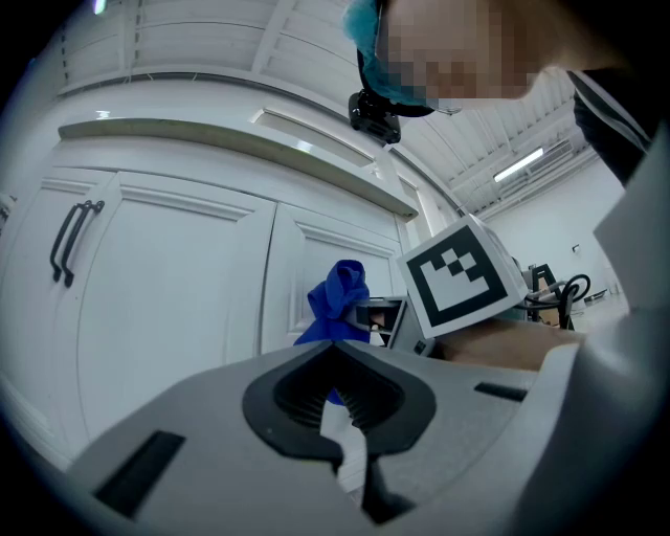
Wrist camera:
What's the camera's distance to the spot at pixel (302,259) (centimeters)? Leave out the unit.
22.9
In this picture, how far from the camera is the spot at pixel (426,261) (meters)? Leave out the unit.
0.100
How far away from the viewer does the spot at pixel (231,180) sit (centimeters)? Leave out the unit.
20.6
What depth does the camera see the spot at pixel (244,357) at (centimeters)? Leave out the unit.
15.5
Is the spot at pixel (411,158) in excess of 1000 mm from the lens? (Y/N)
Y
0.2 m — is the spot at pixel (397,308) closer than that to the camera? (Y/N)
Y
